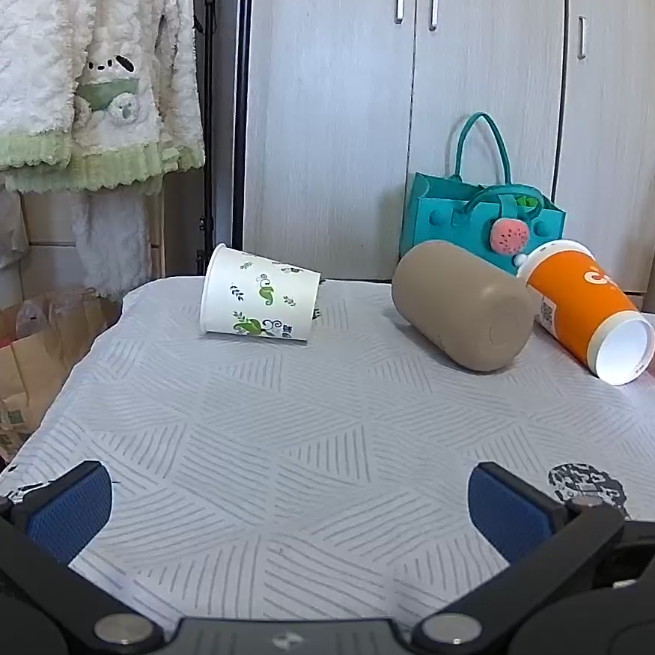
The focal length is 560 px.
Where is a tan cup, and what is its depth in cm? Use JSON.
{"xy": [465, 317], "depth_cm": 36.1}
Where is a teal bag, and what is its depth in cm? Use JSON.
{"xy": [483, 211], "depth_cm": 90.4}
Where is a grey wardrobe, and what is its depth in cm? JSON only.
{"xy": [427, 61], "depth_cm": 98.6}
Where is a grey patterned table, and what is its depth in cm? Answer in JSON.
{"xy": [277, 442], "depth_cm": 29.4}
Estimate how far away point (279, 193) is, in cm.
108.0
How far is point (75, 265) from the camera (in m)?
1.257
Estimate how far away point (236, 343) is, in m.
0.405
